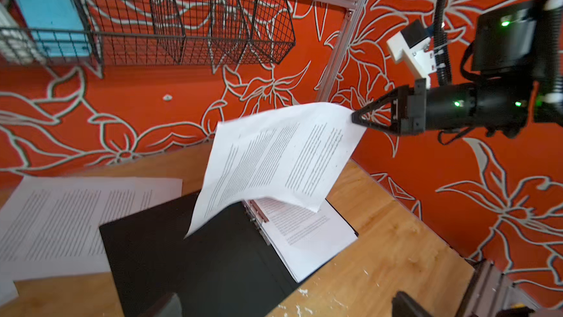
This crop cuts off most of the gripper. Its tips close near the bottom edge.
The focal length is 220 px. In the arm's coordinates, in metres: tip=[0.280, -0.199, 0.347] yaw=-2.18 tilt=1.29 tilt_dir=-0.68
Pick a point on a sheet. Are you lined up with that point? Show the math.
Sheet: at (308, 237)
Going straight down, the gripper lands: below the picture
Error right in the picture ≈ 0.145 m
Error up in the picture ≈ 0.259 m
Picture right, in the arm's axes = (cos(yaw), sin(yaw)) = (cos(-2.18), sin(-2.18)) = (-0.572, -0.820)
Picture up, in the arm's axes = (-sin(yaw), cos(yaw)) = (0.820, -0.572)
Move = error right × picture right + error up × picture up = 0.145 × (-0.572, -0.820) + 0.259 × (0.820, -0.572) = (0.129, -0.267) m
Target = tip + move = (0.280, -0.199) + (0.129, -0.267) = (0.409, -0.466) m
Distance to move = √(0.129² + (-0.267)²) = 0.297 m
Lined up (within 0.02 m)? 0.297 ≥ 0.02, so no
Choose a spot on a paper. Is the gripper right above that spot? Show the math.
Paper: at (280, 153)
Going straight down, the gripper lands: below the picture
Error right in the picture ≈ 0.027 m
Error up in the picture ≈ 0.269 m
Picture right, in the arm's axes = (cos(yaw), sin(yaw)) = (cos(-2.18), sin(-2.18)) = (-0.572, -0.820)
Picture up, in the arm's axes = (-sin(yaw), cos(yaw)) = (0.820, -0.572)
Move = error right × picture right + error up × picture up = 0.027 × (-0.572, -0.820) + 0.269 × (0.820, -0.572) = (0.205, -0.176) m
Target = tip + move = (0.280, -0.199) + (0.205, -0.176) = (0.485, -0.375) m
Distance to move = √(0.205² + (-0.176)²) = 0.270 m
Lined up (within 0.02 m)? 0.270 ≥ 0.02, so no
